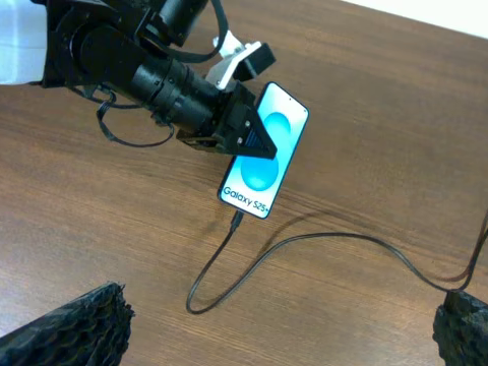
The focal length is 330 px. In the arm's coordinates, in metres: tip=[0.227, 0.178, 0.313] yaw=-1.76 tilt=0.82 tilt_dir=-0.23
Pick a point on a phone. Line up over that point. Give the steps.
Phone: pixel (253, 178)
Spot straight below the gripper: (273, 315)
Error right in the image ~ -0.028 m
Error up in the image ~ 0.157 m
Image right, in the arm's axes = (cos(yaw), sin(yaw)) = (cos(-1.76), sin(-1.76)) = (-0.188, -0.982)
Image up, in the arm's axes = (-sin(yaw), cos(yaw)) = (0.982, -0.188)
Move = error right * image right + error up * image up = -0.028 * (-0.188, -0.982) + 0.157 * (0.982, -0.188) = (0.159, -0.002) m
Goal = tip + move = (0.227, 0.178) + (0.159, -0.002) = (0.386, 0.176) m
Distance to move = sqrt(0.159**2 + (-0.002)**2) = 0.159 m
Lined up already (within 0.02 m)? 0.159 >= 0.02, so no
